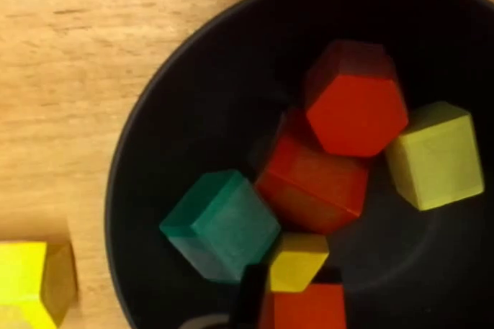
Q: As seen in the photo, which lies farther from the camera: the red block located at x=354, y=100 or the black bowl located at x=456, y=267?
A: the black bowl
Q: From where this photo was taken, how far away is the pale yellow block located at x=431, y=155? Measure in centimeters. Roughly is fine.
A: 20 centimeters
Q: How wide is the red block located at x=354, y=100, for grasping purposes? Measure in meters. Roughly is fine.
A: 0.03 meters
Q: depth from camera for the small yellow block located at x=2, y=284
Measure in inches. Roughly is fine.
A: 8 inches
